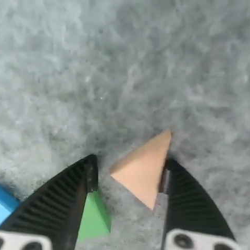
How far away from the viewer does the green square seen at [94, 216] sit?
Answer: 12.9 cm.
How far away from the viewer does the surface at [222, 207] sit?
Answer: 13.4 cm.
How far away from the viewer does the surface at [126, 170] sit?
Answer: 11.2 cm.
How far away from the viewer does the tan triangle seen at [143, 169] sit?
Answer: 11.0 cm.
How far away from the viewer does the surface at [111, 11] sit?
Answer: 8.0 cm.
